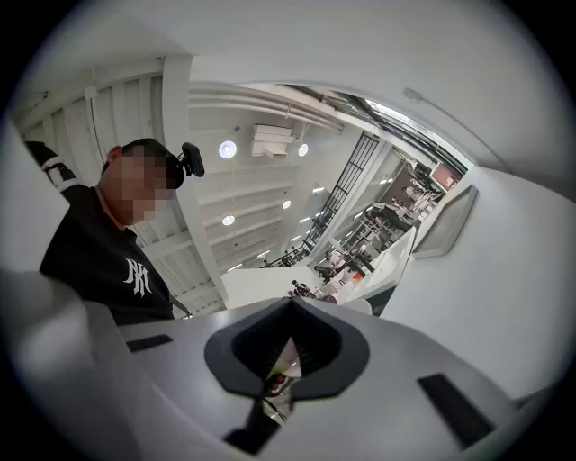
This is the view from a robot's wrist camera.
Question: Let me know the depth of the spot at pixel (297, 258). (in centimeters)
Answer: 707 centimeters

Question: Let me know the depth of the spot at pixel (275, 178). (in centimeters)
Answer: 549 centimeters

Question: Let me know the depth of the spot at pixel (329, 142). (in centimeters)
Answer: 503 centimeters

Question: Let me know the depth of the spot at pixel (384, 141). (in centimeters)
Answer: 370 centimeters

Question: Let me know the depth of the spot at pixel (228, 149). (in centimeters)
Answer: 350 centimeters

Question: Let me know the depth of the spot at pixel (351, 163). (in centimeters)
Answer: 486 centimeters

